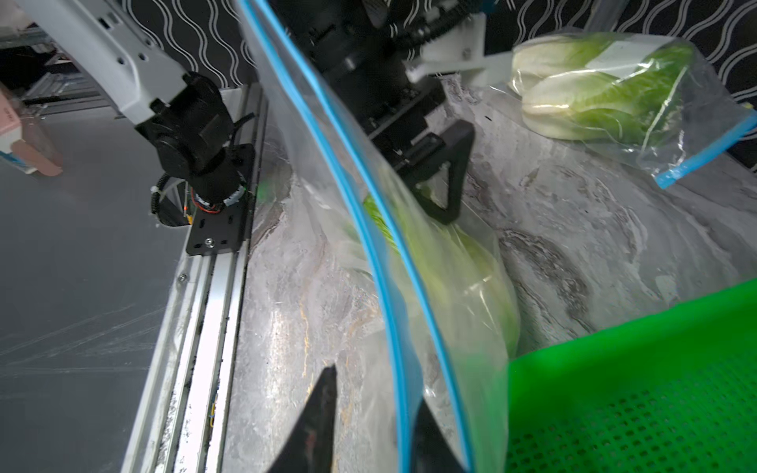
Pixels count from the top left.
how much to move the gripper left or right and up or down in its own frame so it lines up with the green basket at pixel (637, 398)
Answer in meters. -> Right: 0.248 meters and down: 0.150 meters
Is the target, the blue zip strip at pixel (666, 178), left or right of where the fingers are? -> Right
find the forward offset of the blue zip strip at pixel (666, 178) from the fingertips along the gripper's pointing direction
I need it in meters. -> 0.233 meters
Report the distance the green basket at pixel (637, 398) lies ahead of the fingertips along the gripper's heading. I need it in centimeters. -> 9.5 centimeters
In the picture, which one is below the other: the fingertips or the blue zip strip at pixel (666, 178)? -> The fingertips
